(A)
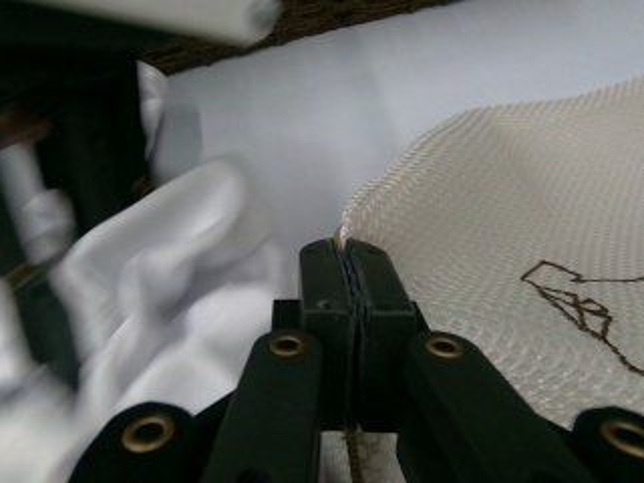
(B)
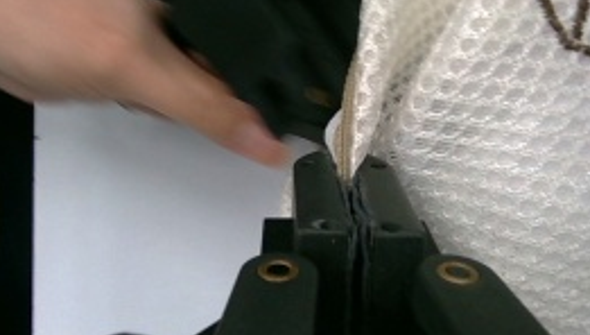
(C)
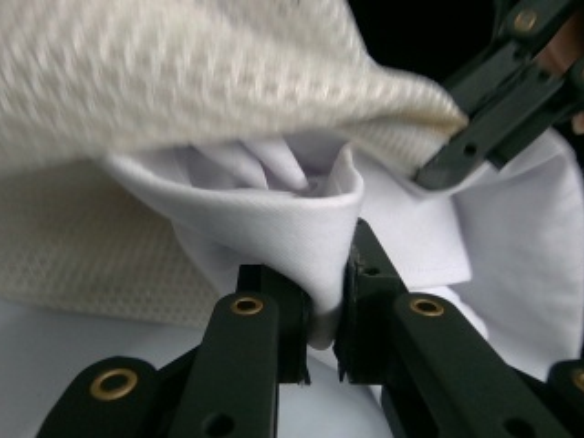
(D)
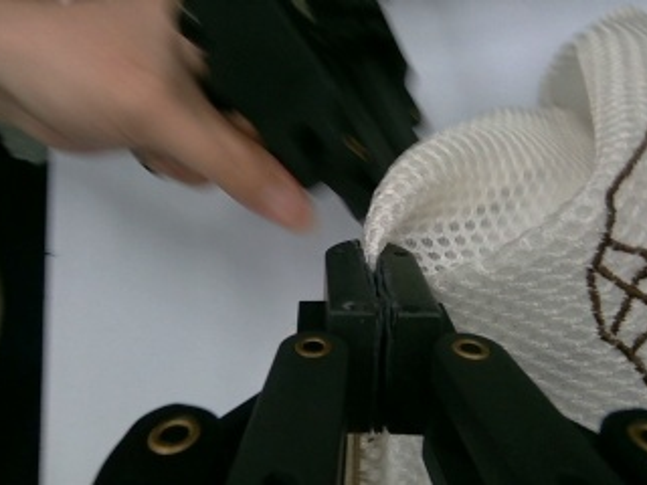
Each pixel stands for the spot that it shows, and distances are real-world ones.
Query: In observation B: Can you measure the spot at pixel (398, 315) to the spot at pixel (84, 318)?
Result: About 190 mm.
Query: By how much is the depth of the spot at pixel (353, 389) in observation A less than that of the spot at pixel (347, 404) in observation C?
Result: 113 mm.
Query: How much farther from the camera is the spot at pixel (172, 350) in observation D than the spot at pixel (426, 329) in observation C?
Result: 168 mm.
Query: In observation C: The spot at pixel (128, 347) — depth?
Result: About 155 mm.
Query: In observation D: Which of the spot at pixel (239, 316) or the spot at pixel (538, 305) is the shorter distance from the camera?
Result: The spot at pixel (538, 305).
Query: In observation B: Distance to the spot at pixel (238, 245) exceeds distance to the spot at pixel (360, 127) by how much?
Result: About 111 mm.
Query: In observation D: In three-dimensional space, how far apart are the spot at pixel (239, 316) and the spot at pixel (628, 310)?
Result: About 175 mm.
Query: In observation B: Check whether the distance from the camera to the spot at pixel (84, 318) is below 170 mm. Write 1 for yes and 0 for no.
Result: 0
